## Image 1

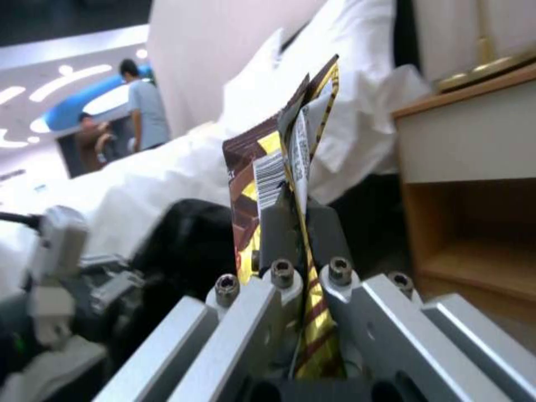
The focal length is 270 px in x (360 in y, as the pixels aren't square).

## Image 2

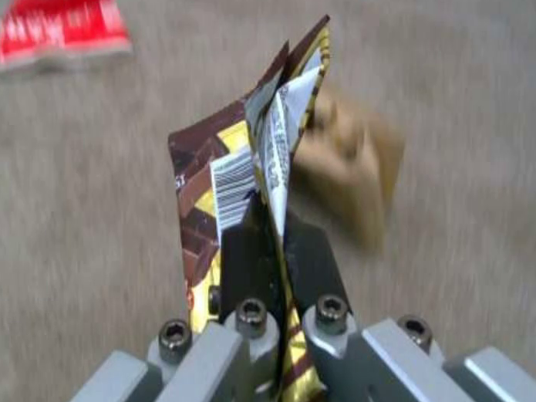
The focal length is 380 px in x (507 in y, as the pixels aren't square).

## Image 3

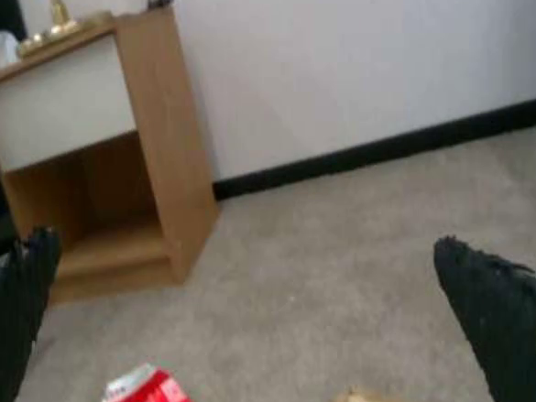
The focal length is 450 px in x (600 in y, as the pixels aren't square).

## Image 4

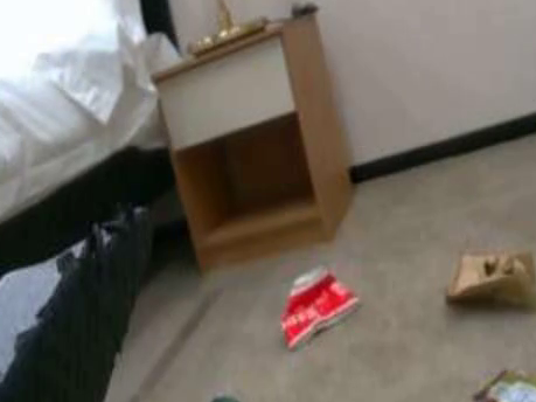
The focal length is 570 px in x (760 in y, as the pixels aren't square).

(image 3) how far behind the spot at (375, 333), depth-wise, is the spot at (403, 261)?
Roughly 14.1 cm.
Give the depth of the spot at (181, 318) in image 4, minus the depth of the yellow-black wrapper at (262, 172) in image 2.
130.6 cm.
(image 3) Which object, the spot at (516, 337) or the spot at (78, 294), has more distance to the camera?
The spot at (78, 294).
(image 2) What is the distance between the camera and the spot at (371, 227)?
Roughly 30.6 cm.
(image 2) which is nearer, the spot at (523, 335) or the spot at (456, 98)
The spot at (523, 335).
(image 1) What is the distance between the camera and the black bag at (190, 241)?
Roughly 33.9 cm.
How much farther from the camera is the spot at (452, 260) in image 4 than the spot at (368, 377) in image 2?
107.4 cm.
